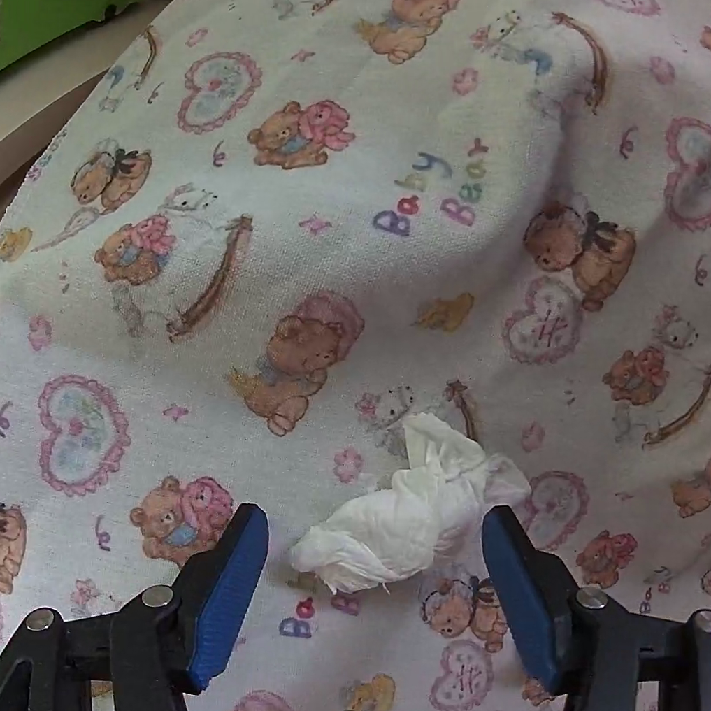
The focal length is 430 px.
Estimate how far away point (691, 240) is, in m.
0.099
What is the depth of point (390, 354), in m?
0.128
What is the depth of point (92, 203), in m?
0.116
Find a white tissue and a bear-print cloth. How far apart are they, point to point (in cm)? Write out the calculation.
White tissue: pixel (385, 535), depth: about 11.7 cm
Bear-print cloth: pixel (599, 203), depth: about 10.3 cm
Difference across the image: about 11.4 cm
Depth difference = 11.7 - 10.3 = 1.4 cm
Total distance = sqrt(difference across the image^2 + depth difference^2) = sqrt(11.4^2 + 1.4^2) = 11.5 cm
